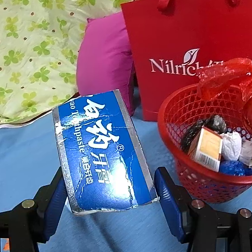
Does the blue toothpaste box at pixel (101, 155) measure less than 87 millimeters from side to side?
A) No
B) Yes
B

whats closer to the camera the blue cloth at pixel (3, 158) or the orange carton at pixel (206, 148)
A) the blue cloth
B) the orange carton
B

